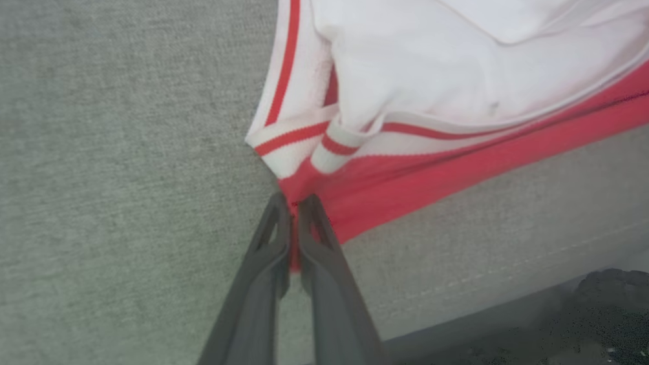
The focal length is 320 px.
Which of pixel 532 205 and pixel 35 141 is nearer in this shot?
pixel 35 141

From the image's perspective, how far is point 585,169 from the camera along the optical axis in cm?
12.8

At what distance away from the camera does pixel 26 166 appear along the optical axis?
0.09 m

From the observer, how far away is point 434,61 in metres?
0.11

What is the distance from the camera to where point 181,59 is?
10.3 centimetres

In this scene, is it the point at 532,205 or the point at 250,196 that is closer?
the point at 250,196

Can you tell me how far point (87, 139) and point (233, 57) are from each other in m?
0.05

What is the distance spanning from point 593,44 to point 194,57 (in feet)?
0.51

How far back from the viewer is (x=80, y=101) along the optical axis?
9.6cm

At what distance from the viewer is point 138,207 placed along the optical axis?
98mm

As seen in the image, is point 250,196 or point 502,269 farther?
point 502,269

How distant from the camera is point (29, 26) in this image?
9.5cm

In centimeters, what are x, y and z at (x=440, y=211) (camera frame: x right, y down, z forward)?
(4.3, 1.1, 12.0)

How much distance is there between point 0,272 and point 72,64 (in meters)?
0.07

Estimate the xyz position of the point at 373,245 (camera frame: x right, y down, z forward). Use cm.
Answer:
(1.7, 2.3, 11.5)

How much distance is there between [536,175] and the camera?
4.89 inches

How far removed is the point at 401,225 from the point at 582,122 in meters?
0.08

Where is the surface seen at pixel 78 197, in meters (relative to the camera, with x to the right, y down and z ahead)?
(-0.077, 0.005, 0.095)

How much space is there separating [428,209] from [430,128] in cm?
3.0

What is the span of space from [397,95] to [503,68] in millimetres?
46

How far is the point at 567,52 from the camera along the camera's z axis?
124 mm
